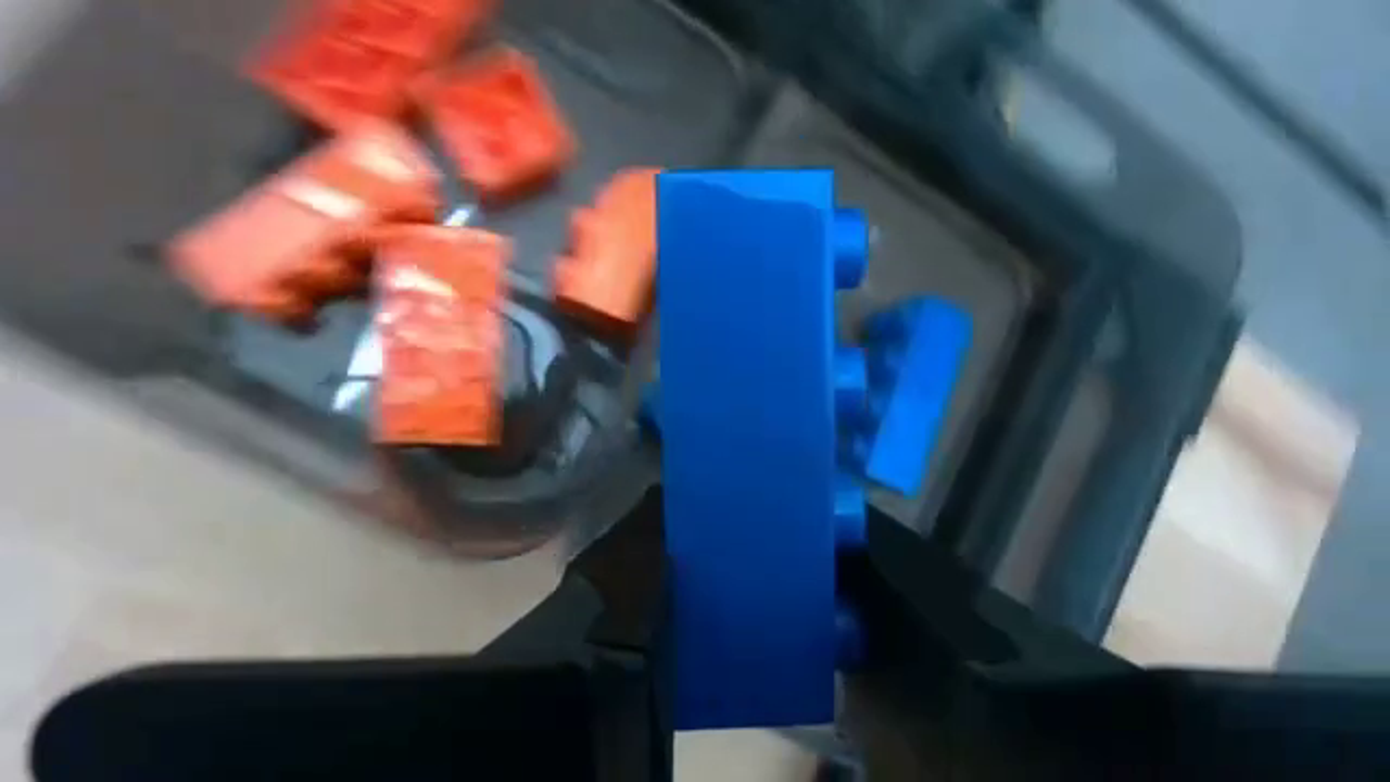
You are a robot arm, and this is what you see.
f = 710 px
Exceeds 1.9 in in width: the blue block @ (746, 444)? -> Nope.
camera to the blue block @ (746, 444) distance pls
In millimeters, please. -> 81 mm.
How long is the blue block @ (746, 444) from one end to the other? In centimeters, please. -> 6.3 cm.
